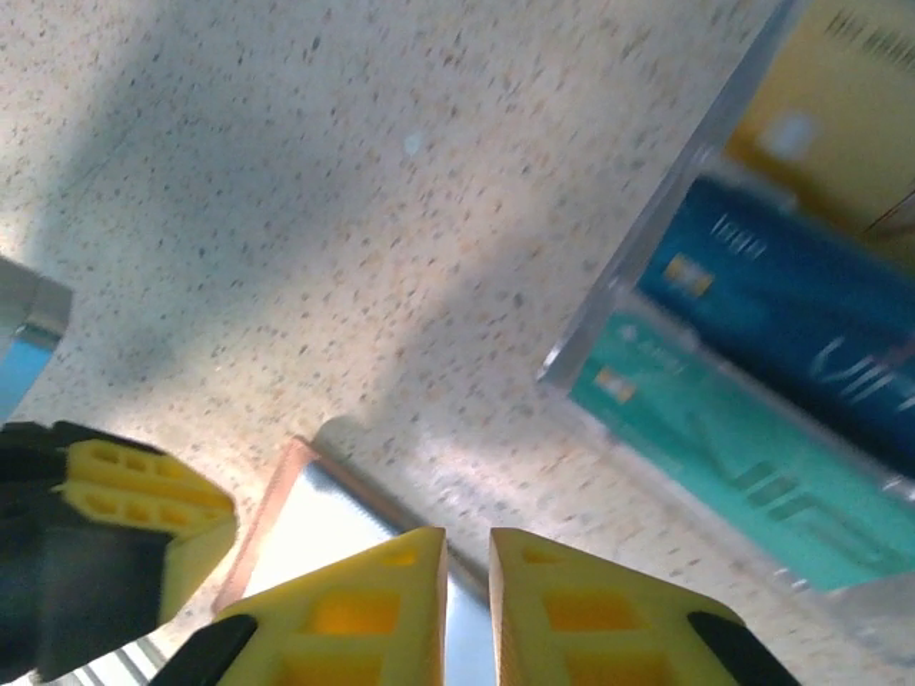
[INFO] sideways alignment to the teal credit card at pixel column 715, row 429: 0.062 m right
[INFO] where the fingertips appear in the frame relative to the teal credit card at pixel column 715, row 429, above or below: below
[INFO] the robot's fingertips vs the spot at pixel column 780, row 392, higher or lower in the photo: lower
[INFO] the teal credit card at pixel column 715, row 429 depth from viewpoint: 0.139 m
